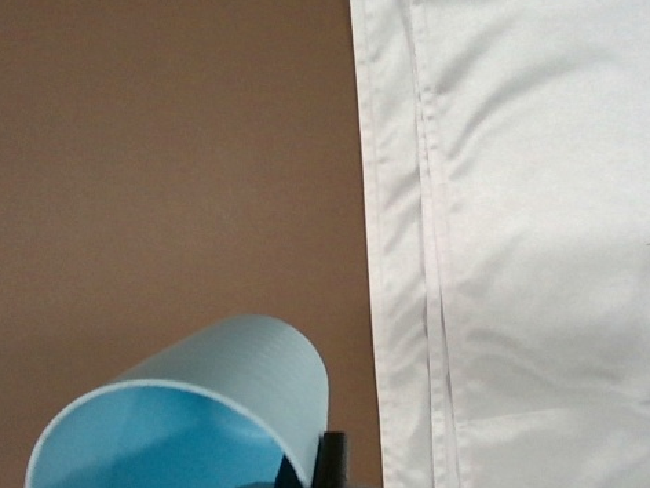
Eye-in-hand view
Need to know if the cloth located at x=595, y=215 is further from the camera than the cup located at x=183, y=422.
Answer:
yep
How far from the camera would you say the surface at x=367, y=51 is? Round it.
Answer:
41 cm
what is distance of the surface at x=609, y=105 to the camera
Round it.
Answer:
40 cm
